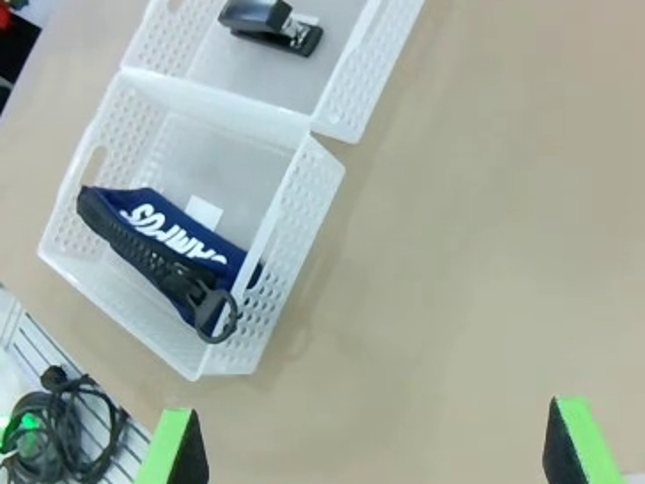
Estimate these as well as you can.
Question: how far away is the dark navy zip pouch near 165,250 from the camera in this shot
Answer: 0.510 meters

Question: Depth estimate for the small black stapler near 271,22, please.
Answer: 0.577 meters

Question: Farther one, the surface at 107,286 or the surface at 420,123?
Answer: The surface at 107,286

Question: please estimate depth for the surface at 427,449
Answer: 0.437 meters

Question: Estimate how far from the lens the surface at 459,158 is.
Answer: 0.483 meters

